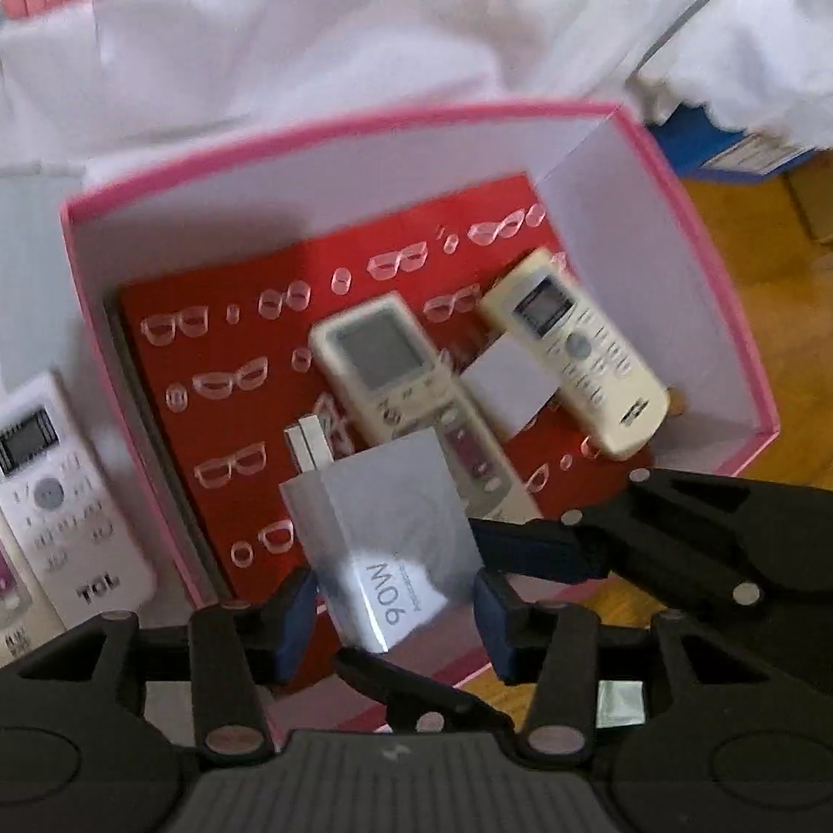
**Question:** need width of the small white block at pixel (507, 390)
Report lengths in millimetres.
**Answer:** 41 millimetres

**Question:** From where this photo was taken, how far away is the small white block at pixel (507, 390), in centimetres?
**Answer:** 26.9 centimetres

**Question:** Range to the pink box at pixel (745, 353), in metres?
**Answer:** 0.249 metres

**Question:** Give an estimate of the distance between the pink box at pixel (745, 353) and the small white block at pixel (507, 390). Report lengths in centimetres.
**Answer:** 13.7 centimetres

